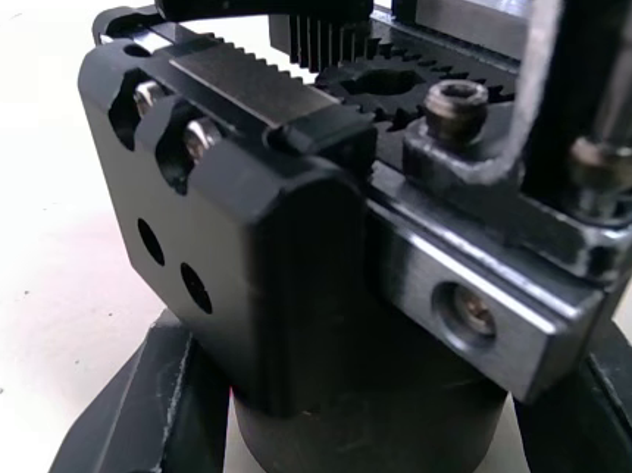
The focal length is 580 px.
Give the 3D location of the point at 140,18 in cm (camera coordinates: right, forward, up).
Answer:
(-2.2, 7.3, 2.7)

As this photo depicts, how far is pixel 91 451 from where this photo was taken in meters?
0.059

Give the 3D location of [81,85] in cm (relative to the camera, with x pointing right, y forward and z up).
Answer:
(-2.8, 6.9, 1.8)

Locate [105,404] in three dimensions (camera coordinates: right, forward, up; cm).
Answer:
(-2.4, 6.4, -1.9)

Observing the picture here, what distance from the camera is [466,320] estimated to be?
0.054 m

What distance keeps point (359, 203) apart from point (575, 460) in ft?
0.138

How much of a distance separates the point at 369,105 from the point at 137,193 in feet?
0.091

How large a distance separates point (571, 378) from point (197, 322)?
45 millimetres

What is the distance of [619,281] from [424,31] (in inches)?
1.65

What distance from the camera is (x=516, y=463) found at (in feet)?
0.298

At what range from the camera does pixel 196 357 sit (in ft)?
0.225

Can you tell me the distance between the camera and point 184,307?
0.068 m

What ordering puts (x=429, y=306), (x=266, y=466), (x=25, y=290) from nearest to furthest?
(x=429, y=306) → (x=266, y=466) → (x=25, y=290)

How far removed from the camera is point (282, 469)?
0.271 ft

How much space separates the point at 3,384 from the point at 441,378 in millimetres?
79

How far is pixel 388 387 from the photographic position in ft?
0.218

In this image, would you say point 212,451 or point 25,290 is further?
point 25,290

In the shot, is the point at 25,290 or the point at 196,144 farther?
the point at 25,290

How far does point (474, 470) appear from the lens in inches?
3.51

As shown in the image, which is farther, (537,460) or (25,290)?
(25,290)

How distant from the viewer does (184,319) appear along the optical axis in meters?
0.070

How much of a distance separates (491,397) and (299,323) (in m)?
0.034

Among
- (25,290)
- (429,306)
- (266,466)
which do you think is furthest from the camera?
(25,290)
